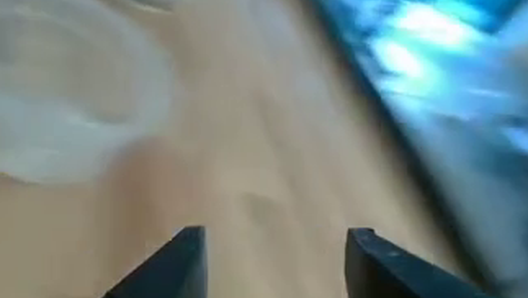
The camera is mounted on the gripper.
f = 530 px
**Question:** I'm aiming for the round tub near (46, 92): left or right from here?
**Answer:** Left

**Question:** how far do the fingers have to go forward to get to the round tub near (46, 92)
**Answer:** 0.190m

